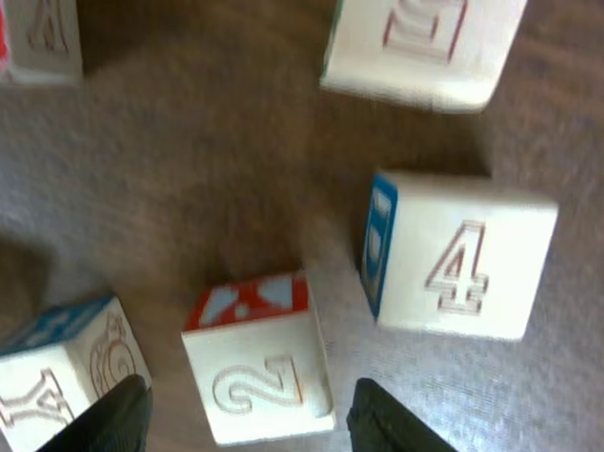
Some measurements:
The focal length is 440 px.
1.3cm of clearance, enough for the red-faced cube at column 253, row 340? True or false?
false
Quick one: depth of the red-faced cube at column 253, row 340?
9.9cm
